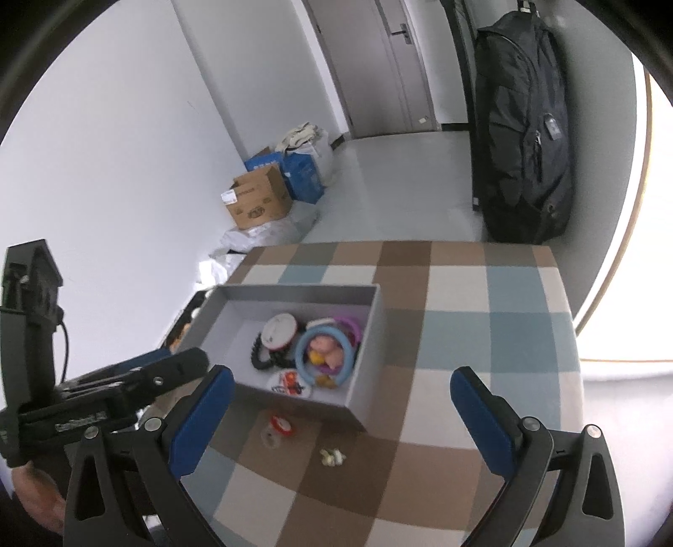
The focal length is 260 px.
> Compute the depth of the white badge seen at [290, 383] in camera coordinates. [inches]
8.5 inches or so.
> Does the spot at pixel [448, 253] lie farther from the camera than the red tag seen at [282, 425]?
yep
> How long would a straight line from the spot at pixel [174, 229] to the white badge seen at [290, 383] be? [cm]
It comes to 103.3 centimetres.
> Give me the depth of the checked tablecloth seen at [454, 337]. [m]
It's about 0.211 metres away.
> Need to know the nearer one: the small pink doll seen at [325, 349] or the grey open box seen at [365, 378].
The grey open box sits closer.
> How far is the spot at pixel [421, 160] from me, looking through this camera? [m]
The depth is 1.507 metres.
